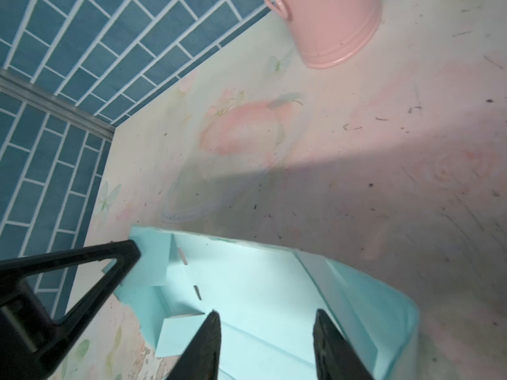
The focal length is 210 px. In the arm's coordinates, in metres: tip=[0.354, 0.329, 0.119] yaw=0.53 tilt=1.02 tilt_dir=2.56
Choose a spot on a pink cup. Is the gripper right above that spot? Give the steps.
Pink cup: at (333, 27)
Going straight down, the gripper lands at: (337, 309)
Offset right in the image ≈ 0.042 m
Offset up in the image ≈ 0.235 m
Image right, in the arm's axes = (cos(yaw), sin(yaw)) = (cos(0.53), sin(0.53)) = (0.863, 0.506)
Image up, in the arm's axes = (-sin(yaw), cos(yaw)) = (-0.506, 0.863)
Move = offset right · image right + offset up · image up = 0.042 · (0.863, 0.506) + 0.235 · (-0.506, 0.863) = (-0.083, 0.224) m
Goal = tip + move = (0.354, 0.329) + (-0.083, 0.224) = (0.271, 0.553) m
Distance to move = √((-0.083)² + 0.224²) = 0.239 m
Lined up (within 0.02 m)? 0.239 ≥ 0.02, so no
